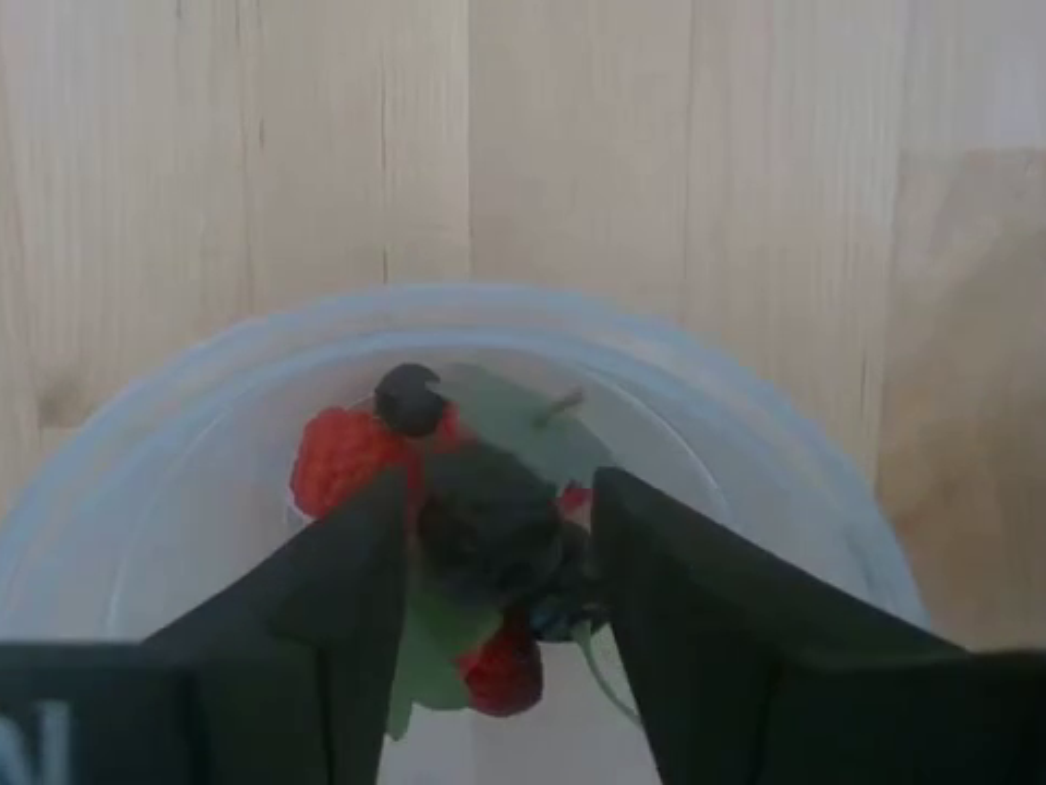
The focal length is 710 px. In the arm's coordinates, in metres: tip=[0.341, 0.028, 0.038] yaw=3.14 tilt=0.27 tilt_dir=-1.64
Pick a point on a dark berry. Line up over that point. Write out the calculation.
Dark berry: pixel (410, 406)
Going straight down, the gripper lands at: (487, 457)
Error right in the picture ≈ -0.016 m
Error up in the picture ≈ 0.014 m
Picture right, in the arm's axes = (cos(yaw), sin(yaw)) = (cos(3.14), sin(3.14)) = (-1.000, 0.002)
Picture up, in the arm's axes = (-sin(yaw), cos(yaw)) = (-0.002, -1.000)
Move = error right · picture right + error up · picture up = -0.016 · (-1.000, 0.002) + 0.014 · (-0.002, -1.000) = (0.016, -0.014) m
Target = tip + move = (0.341, 0.028) + (0.016, -0.014) = (0.357, 0.014) m
Distance to move = √(0.016² + (-0.014)²) = 0.021 m
Lined up before moving (within 0.02 m)? 0.021 ≥ 0.02, so no
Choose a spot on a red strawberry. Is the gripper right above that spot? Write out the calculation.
Red strawberry: pixel (347, 448)
Going straight down, the gripper lands at: (487, 457)
Error right in the picture ≈ -0.027 m
Error up in the picture ≈ 0.007 m
Picture right, in the arm's axes = (cos(yaw), sin(yaw)) = (cos(3.14), sin(3.14)) = (-1.000, 0.002)
Picture up, in the arm's axes = (-sin(yaw), cos(yaw)) = (-0.002, -1.000)
Move = error right · picture right + error up · picture up = -0.027 · (-1.000, 0.002) + 0.007 · (-0.002, -1.000) = (0.027, -0.007) m
Target = tip + move = (0.341, 0.028) + (0.027, -0.007) = (0.368, 0.021) m
Distance to move = √(0.027² + (-0.007)²) = 0.028 m
Lined up (within 0.02 m)? 0.028 ≥ 0.02, so no
